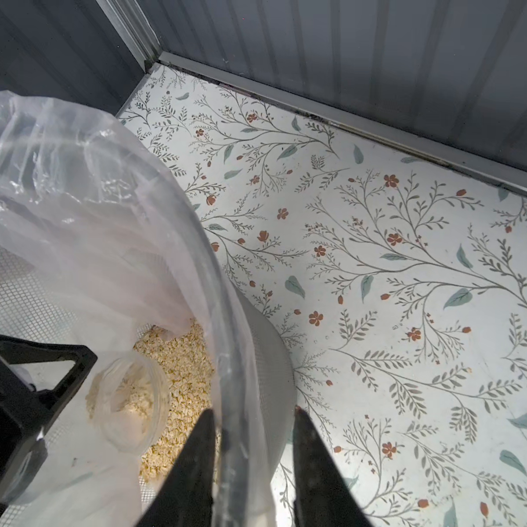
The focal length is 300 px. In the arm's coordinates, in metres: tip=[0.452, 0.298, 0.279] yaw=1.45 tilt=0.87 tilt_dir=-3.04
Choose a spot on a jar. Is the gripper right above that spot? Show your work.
Jar: at (127, 406)
Spot straight below the gripper: (260, 427)
Error right in the image ≈ -0.211 m
Error up in the image ≈ -0.010 m, after correcting for the viewing angle (in raw pixels, the point is above the landing spot)
Image right, in the arm's axes = (cos(yaw), sin(yaw)) = (cos(1.45), sin(1.45)) = (0.121, 0.993)
Image up, in the arm's axes = (-sin(yaw), cos(yaw)) = (-0.993, 0.121)
Move = error right · image right + error up · image up = -0.211 · (0.121, 0.993) + (-0.010) · (-0.993, 0.121) = (-0.016, -0.211) m
Target = tip + move = (0.452, 0.298) + (-0.016, -0.211) = (0.436, 0.087) m
Distance to move = √((-0.016)² + (-0.211)²) = 0.212 m
Lined up (within 0.02 m)? 0.212 ≥ 0.02, so no
